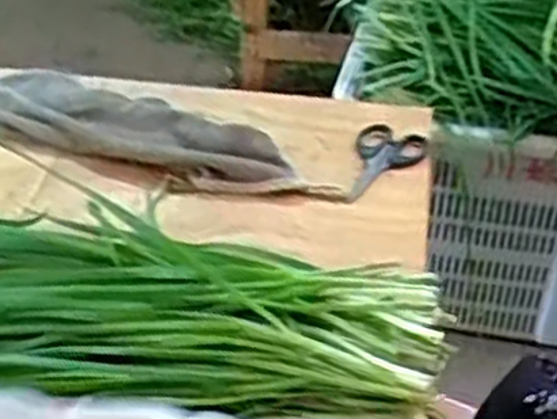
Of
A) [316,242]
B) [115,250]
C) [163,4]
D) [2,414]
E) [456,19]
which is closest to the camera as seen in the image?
[2,414]

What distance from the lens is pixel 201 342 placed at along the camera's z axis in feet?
1.683

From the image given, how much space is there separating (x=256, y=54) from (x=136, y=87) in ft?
4.084

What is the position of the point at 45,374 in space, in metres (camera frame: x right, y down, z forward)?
(-0.121, 0.086, 0.499)

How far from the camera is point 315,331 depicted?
511 millimetres

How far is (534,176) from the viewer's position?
4.184 feet

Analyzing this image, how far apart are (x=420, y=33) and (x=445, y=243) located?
11.89 inches

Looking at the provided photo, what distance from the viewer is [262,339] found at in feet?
1.663

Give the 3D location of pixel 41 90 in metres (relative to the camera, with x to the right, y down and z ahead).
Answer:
(-0.214, -0.107, 0.892)

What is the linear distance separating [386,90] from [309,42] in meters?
0.774

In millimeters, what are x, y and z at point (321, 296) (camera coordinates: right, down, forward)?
(24, 48, 525)

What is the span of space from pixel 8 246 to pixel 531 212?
88.6cm

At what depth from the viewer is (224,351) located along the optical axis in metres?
0.510

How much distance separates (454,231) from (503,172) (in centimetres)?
11.8

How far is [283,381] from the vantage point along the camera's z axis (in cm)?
50.5

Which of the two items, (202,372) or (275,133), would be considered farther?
(275,133)

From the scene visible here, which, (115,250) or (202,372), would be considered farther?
(115,250)

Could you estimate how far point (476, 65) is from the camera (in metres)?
1.244

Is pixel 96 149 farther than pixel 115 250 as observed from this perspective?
Yes

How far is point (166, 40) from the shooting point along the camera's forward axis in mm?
2360

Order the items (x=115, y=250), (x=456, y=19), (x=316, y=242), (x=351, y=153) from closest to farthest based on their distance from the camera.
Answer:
(x=115, y=250), (x=316, y=242), (x=351, y=153), (x=456, y=19)

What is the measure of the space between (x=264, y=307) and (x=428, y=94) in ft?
2.674

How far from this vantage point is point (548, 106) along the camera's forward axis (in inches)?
47.79
